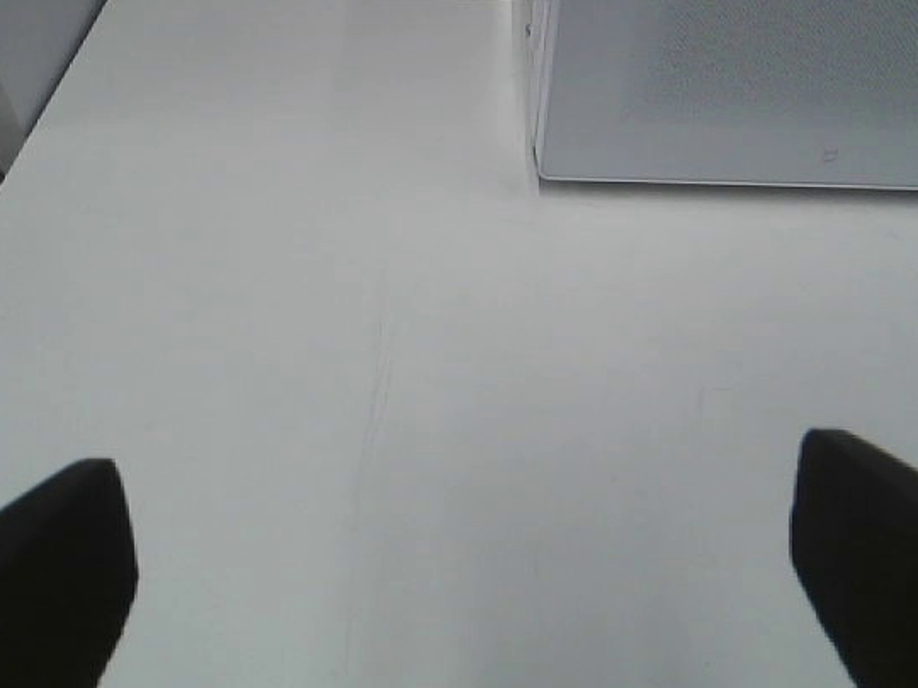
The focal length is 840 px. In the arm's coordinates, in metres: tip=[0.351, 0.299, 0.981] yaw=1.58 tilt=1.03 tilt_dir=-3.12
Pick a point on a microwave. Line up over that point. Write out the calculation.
Microwave: at (789, 56)
Where the gripper would land: below the picture
Gap right in the picture ≈ 0.181 m
Gap up in the picture ≈ 0.348 m
Picture right, in the arm's axes = (cos(yaw), sin(yaw)) = (cos(1.58), sin(1.58)) = (-0.009, 1.000)
Picture up, in the arm's axes = (-sin(yaw), cos(yaw)) = (-1.000, -0.009)
Move = gap right * picture right + gap up * picture up = 0.181 * (-0.009, 1.000) + 0.348 * (-1.000, -0.009) = (-0.350, 0.178) m
Goal = tip + move = (0.351, 0.299) + (-0.350, 0.178) = (0.001, 0.477) m
Distance to move = sqrt((-0.350)^2 + 0.178^2) = 0.393 m
Lined up before moving (within 0.02 m)? 0.393 >= 0.02, so no
